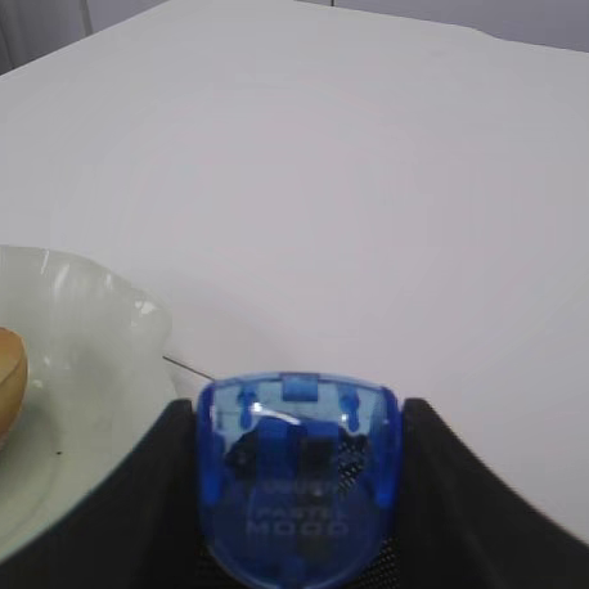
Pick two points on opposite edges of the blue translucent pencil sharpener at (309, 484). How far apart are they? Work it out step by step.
Physical size ≈ 3.2 cm
Opposite edges: (199, 484), (395, 484)
Apparent size = 395 - 199 = 196 px
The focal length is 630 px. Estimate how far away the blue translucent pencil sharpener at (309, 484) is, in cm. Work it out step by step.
Depth = focal length × physical size / apparent size = 630 × 3.2 / 196 = 10.3 cm
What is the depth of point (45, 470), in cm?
29.3
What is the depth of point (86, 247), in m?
0.44
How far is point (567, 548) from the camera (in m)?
0.07
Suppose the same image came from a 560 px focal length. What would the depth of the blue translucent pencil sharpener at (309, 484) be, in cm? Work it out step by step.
Depth = focal length × physical size / apparent size = 560 × 3.2 / 196 = 9.1 cm
